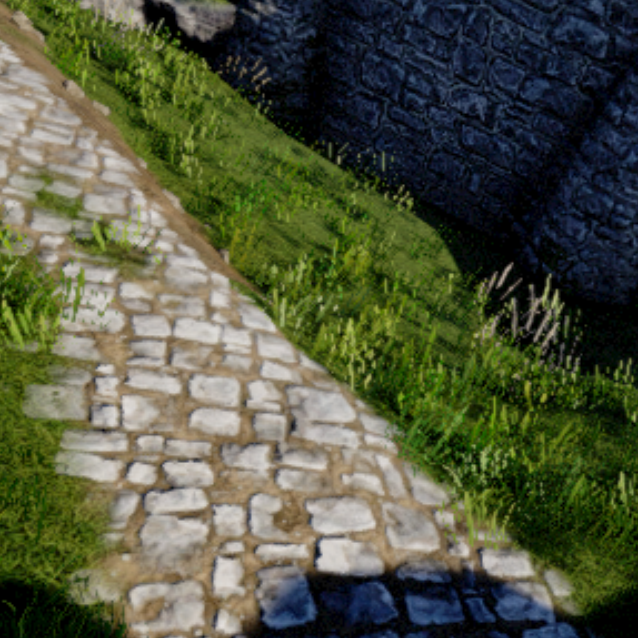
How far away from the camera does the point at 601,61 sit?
501 inches

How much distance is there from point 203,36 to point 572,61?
25.7 feet

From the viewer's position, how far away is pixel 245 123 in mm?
14381

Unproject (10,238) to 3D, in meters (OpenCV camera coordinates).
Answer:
(-2.34, -0.63, 6.27)

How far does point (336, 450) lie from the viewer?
503cm

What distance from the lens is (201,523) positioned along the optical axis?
423cm

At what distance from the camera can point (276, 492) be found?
15.0 ft

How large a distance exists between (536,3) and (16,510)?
12846 mm

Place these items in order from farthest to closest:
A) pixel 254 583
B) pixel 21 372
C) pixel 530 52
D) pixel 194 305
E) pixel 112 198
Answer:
pixel 530 52
pixel 112 198
pixel 194 305
pixel 21 372
pixel 254 583

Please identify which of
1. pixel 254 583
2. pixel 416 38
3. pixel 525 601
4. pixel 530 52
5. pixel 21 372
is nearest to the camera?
pixel 254 583

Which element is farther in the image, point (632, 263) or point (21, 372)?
point (632, 263)

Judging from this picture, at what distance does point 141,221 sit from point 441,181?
9903 millimetres

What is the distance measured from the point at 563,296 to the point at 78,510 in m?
10.3

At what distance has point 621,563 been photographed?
4626 millimetres

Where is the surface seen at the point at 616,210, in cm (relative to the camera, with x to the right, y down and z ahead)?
(539, -198, 1206)

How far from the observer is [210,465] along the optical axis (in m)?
4.68

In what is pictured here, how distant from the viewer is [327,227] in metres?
11.1

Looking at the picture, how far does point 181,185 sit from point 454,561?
22.8 feet

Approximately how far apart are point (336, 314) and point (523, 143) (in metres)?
8.02

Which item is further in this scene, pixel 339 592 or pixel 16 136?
pixel 16 136

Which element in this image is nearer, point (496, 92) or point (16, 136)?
point (16, 136)

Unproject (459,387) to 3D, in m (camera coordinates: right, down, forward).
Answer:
(1.39, 0.67, 6.82)

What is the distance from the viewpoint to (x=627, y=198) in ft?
39.3
